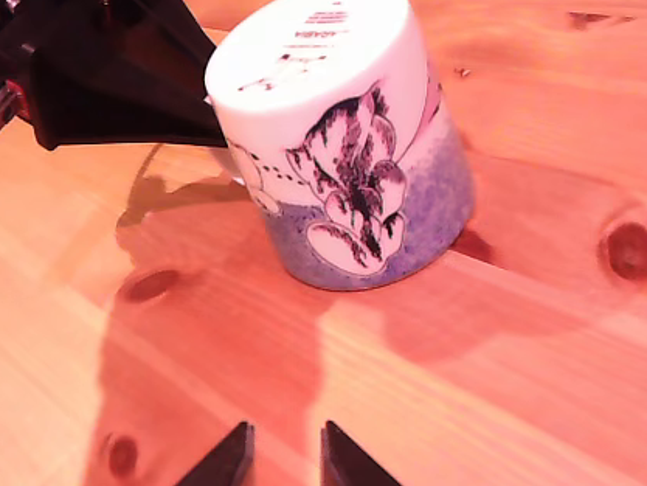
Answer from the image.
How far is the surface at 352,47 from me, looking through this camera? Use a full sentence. The surface at 352,47 has a depth from the camera of 22.0 cm.
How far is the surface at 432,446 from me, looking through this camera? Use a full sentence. The surface at 432,446 has a depth from the camera of 21.4 cm.
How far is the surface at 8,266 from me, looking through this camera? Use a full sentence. The surface at 8,266 has a depth from the camera of 36.1 cm.
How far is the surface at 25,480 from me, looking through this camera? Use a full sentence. The surface at 25,480 has a depth from the camera of 25.7 cm.
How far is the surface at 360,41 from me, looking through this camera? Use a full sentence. The surface at 360,41 has a depth from the camera of 22.1 cm.
